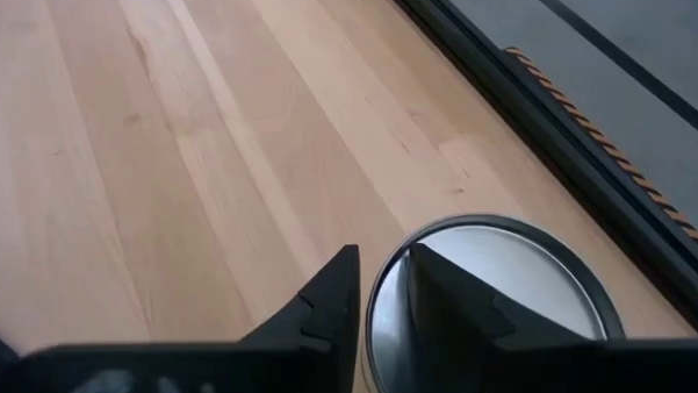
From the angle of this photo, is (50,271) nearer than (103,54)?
Yes

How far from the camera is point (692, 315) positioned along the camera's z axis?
18.0 cm

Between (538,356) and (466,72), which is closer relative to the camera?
(538,356)

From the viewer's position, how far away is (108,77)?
25.8cm

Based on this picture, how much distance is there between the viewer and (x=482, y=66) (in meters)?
0.238

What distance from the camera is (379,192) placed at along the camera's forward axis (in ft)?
0.714

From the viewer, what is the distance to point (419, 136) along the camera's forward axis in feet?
0.763

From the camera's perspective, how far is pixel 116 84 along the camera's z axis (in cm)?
25.6

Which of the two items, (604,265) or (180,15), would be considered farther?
(180,15)

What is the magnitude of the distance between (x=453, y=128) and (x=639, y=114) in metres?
1.441

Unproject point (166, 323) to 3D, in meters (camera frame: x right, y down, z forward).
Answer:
(-0.091, 0.064, 0.189)

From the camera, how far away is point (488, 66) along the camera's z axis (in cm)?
23.5

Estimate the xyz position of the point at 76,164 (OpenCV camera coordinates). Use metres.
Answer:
(-0.165, -0.019, 0.230)

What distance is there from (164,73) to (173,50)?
0.071 ft

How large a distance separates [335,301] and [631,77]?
1723 millimetres

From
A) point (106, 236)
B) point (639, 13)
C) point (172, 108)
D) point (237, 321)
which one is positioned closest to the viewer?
point (237, 321)

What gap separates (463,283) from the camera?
0.259ft

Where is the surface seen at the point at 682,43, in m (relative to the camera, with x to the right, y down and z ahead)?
(1.289, -0.590, 1.428)

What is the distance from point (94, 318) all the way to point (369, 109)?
0.191 metres

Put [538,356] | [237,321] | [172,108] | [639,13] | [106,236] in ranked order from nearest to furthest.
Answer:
[538,356]
[237,321]
[106,236]
[172,108]
[639,13]

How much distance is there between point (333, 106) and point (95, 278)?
0.545 feet

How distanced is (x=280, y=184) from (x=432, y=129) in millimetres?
99

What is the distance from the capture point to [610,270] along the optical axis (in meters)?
0.194
